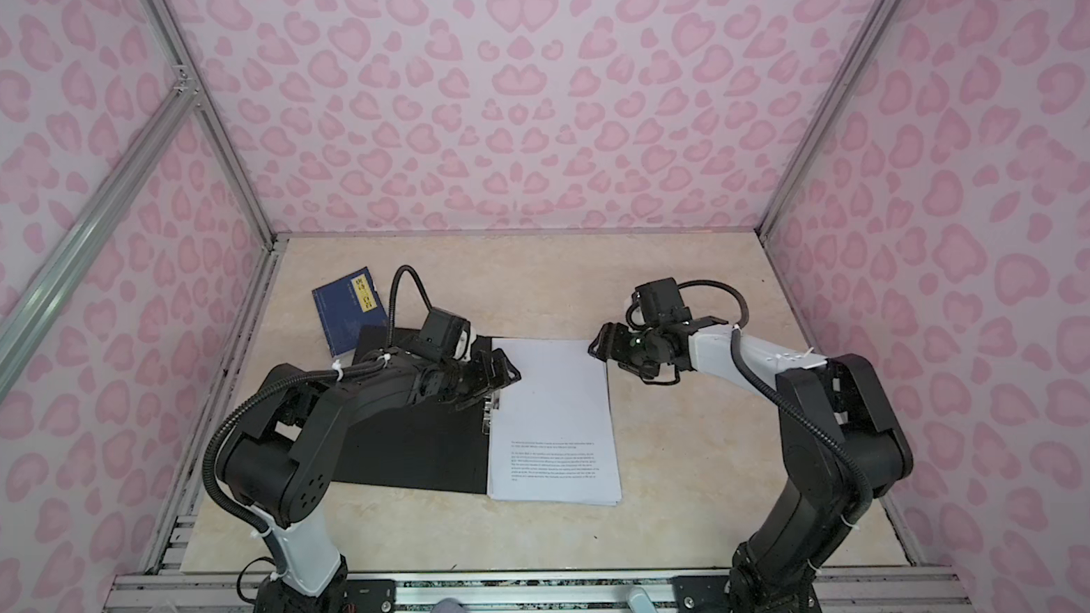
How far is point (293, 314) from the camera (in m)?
1.091
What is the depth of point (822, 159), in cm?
106.3
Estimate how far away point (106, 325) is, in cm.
78.5
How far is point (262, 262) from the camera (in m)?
1.250
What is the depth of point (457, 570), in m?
0.790
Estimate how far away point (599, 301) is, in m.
1.109
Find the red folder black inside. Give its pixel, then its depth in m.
(451, 451), 0.892 m
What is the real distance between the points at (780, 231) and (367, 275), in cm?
95.6
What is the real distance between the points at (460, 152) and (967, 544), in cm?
105.5
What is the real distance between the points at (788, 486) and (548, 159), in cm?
75.7
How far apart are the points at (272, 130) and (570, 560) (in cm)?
95.8
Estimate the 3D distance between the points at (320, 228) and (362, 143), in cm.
27.6
